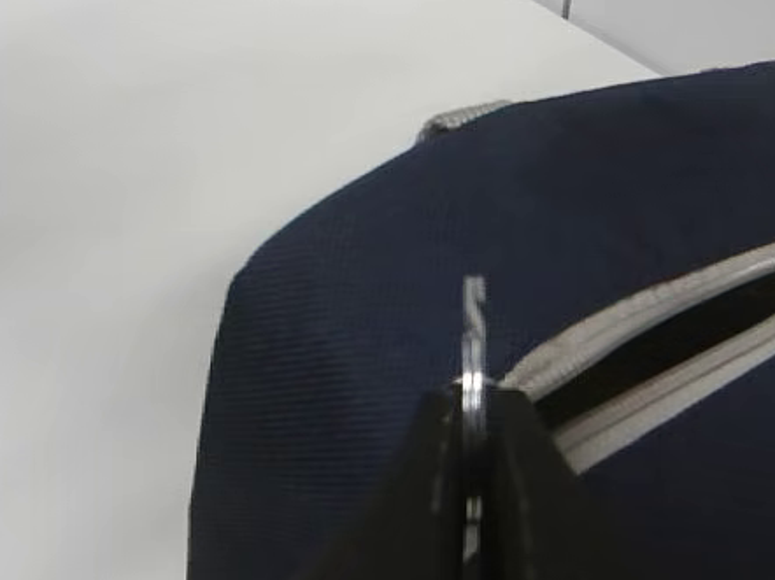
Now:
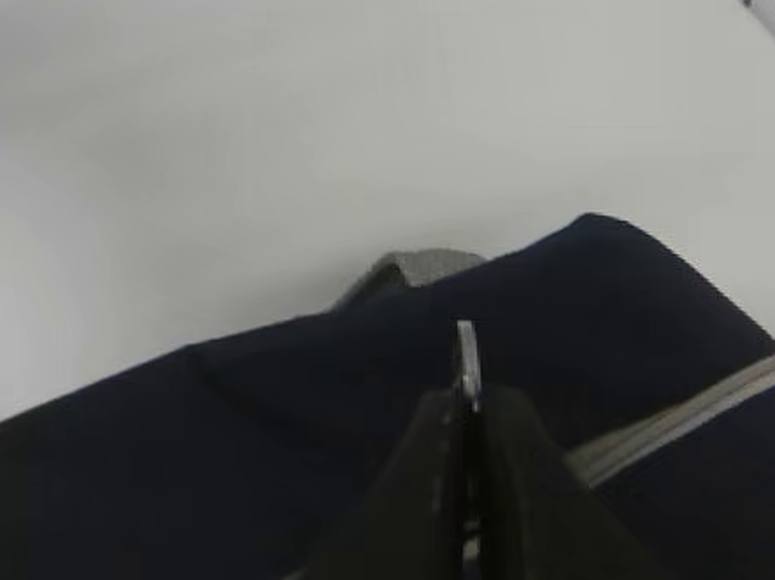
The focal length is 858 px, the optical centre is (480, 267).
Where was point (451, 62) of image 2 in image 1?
[341, 118]
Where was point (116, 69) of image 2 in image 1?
[32, 200]
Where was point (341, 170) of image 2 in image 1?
[274, 229]
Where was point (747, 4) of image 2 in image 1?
[566, 15]
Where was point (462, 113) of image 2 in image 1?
[365, 156]
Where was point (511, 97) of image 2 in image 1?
[403, 133]
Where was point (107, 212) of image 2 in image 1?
[67, 322]
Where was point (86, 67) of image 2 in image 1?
[3, 206]
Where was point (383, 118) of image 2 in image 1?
[297, 177]
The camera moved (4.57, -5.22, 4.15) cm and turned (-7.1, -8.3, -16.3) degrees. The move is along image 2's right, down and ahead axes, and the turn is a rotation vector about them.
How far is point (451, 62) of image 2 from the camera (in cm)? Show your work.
In image 1: (341, 118)
Lens distortion: small
Corrected for the turn = (341, 118) rotated by (7.1, 8.3, 16.3) degrees = (526, -8)
Disparity in x = 526 − 451 = 75 px
Pixels from centre = 526 − 480 = 46 px
Depth = (focal length × move right − pixels from centre × move ahead) / disparity = (858 × 4.57 − 46 × 4.15) / 75 = (3921.06 − 190.9) / 75 = 3730.16 / 75 = 49.7 cm
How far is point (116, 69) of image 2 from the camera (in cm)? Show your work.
In image 1: (32, 200)
Lens distortion: small
Corrected for the turn = (32, 200) rotated by (7.1, 8.3, 16.3) degrees = (219, -3)
Disparity in x = 219 − 116 = 103 px
Pixels from centre = 219 − 480 = -261 px
Depth = (focal length × move right − pixels from centre × move ahead) / disparity = (858 × 4.57 − (-261) × 4.15) / 103 = (3921.06 − (-1083.15)) / 103 = 5004.21 / 103 = 48.6 cm
